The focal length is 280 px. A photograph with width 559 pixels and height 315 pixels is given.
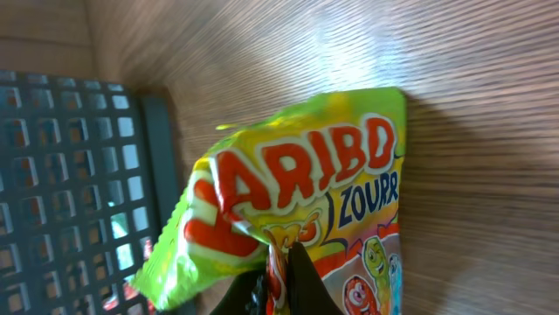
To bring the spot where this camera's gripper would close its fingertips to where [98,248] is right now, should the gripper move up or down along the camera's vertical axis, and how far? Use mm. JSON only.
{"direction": "down", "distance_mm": 60}

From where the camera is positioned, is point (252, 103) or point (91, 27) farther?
point (91, 27)

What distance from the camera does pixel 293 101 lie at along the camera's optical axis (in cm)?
19.2

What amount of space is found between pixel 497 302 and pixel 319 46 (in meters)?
0.155

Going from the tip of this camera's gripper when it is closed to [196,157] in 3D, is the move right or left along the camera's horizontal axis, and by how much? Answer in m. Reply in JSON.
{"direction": "left", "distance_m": 0.093}

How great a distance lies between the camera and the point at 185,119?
322 mm

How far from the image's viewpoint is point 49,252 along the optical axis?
0.263 m

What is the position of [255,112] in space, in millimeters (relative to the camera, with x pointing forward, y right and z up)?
(225, -20, 36)

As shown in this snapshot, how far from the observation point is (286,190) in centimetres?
8.4

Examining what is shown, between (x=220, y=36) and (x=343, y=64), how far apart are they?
13.4cm

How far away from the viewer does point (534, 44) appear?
10.0 cm

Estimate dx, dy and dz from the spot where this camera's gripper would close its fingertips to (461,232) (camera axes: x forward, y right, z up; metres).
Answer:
(0.032, 0.083, 0.000)

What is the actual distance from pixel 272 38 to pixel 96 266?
28.7 centimetres

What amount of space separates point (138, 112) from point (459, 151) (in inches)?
12.55

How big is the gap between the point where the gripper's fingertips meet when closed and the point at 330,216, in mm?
23

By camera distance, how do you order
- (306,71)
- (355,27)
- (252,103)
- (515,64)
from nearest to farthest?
(515,64)
(355,27)
(306,71)
(252,103)

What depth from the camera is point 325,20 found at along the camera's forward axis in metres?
0.164

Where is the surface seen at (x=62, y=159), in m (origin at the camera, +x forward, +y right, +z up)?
(0.269, -0.209, -0.002)

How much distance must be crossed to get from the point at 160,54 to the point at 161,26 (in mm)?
32

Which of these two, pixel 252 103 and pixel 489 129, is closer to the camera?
pixel 489 129

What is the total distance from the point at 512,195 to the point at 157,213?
33.4 cm

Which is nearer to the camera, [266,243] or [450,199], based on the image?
[266,243]

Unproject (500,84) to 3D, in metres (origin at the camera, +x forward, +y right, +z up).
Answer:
(0.109, 0.085, 0.029)

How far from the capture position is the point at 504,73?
0.108 meters

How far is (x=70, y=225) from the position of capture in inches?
10.79

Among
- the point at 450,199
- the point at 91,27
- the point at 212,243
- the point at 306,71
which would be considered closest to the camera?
the point at 212,243

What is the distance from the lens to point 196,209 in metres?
0.074
